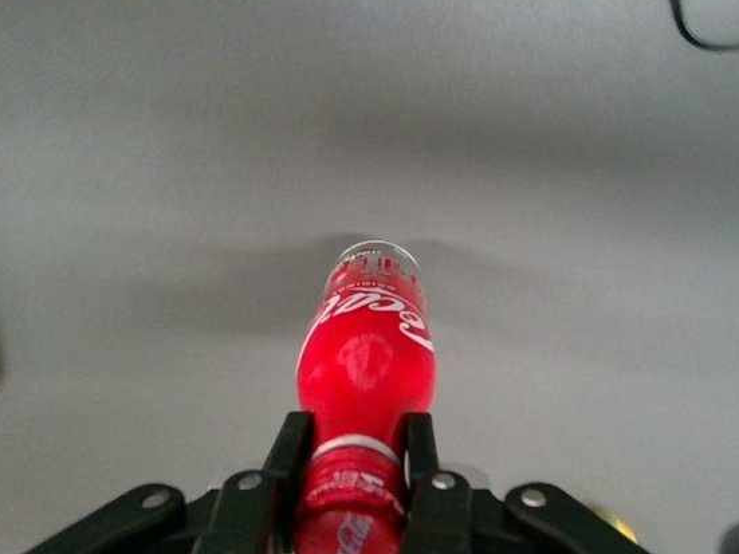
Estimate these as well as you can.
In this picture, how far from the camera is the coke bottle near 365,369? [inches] 6.2in.
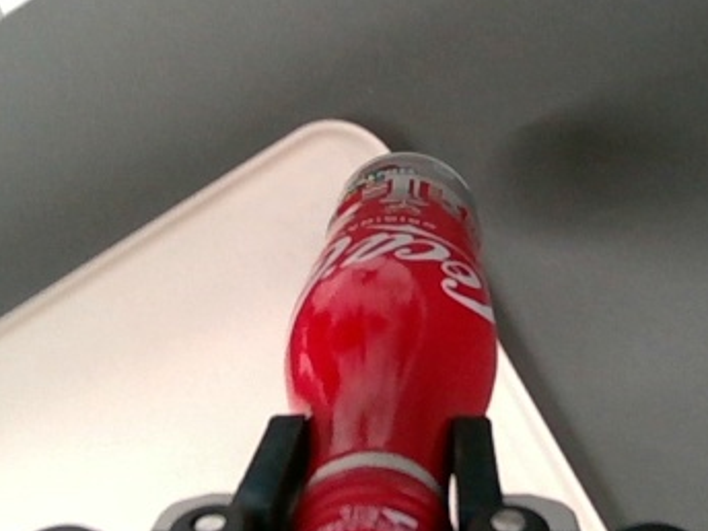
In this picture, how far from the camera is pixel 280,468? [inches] 5.4in.
